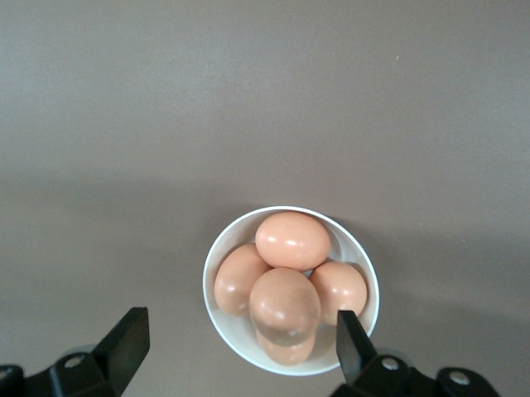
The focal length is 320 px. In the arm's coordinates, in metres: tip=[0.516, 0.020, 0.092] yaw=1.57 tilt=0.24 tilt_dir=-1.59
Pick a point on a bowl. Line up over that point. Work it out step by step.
Bowl: pixel (236, 330)
Going straight down, the gripper lands at: (259, 295)
Error right in the image: about -0.027 m
Error up in the image: about -0.043 m
Image right, in the arm's axes = (cos(yaw), sin(yaw)) = (cos(1.57), sin(1.57)) = (0.001, 1.000)
Image up, in the arm's axes = (-sin(yaw), cos(yaw)) = (-1.000, 0.001)
Move = error right * image right + error up * image up = -0.027 * (0.001, 1.000) + (-0.043) * (-1.000, 0.001) = (0.043, -0.027) m
Target = tip + move = (0.516, 0.020) + (0.043, -0.027) = (0.559, -0.007) m
Length of the move = sqrt(0.043^2 + (-0.027)^2) = 0.051 m
Lined up to begin with (within 0.02 m)? 0.051 >= 0.02, so no
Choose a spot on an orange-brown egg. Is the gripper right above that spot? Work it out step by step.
Orange-brown egg: pixel (339, 284)
Going straight down, the gripper lands at: (259, 295)
Error right in the image: about 0.046 m
Error up in the image: about 0.000 m
Image right, in the arm's axes = (cos(yaw), sin(yaw)) = (cos(1.57), sin(1.57)) = (0.001, 1.000)
Image up, in the arm's axes = (-sin(yaw), cos(yaw)) = (-1.000, 0.001)
Move = error right * image right + error up * image up = 0.046 * (0.001, 1.000) + 0.000 * (-1.000, 0.001) = (0.000, 0.046) m
Target = tip + move = (0.516, 0.020) + (0.000, 0.046) = (0.516, 0.066) m
Length of the move = sqrt(0.000^2 + 0.046^2) = 0.046 m
Lined up (within 0.02 m)? 0.046 >= 0.02, so no
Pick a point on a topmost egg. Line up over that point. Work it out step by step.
Topmost egg: pixel (291, 239)
Going straight down, the gripper lands at: (259, 295)
Error right in the image: about 0.016 m
Error up in the image: about 0.029 m
Image right, in the arm's axes = (cos(yaw), sin(yaw)) = (cos(1.57), sin(1.57)) = (0.001, 1.000)
Image up, in the arm's axes = (-sin(yaw), cos(yaw)) = (-1.000, 0.001)
Move = error right * image right + error up * image up = 0.016 * (0.001, 1.000) + 0.029 * (-1.000, 0.001) = (-0.029, 0.016) m
Target = tip + move = (0.516, 0.020) + (-0.029, 0.016) = (0.487, 0.036) m
Length of the move = sqrt((-0.029)^2 + 0.016^2) = 0.033 m
Lined up to begin with (within 0.02 m)? 0.033 >= 0.02, so no
